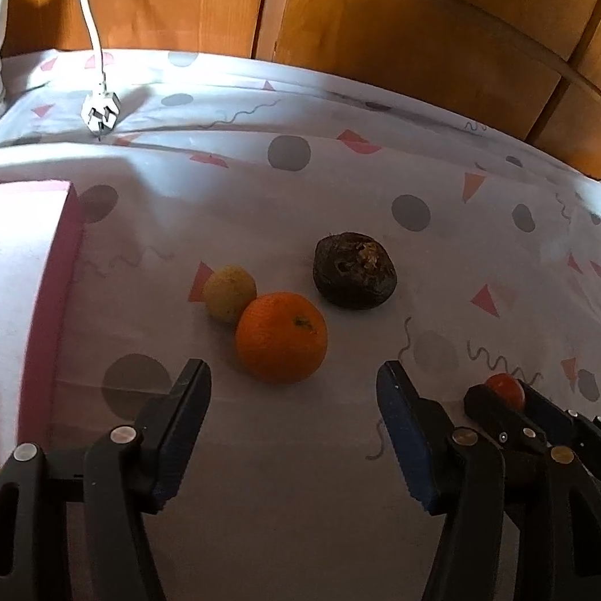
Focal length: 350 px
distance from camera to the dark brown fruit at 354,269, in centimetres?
About 17.9 cm.
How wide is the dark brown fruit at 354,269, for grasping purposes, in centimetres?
Something like 4.7 cm.
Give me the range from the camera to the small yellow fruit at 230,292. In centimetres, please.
It's roughly 15.5 cm from the lens.
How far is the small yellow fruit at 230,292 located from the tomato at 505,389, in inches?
About 6.0 in, straight-line.
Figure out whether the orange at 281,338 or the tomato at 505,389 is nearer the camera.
Should be the orange.
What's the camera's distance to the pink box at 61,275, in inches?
5.6 in, roughly.
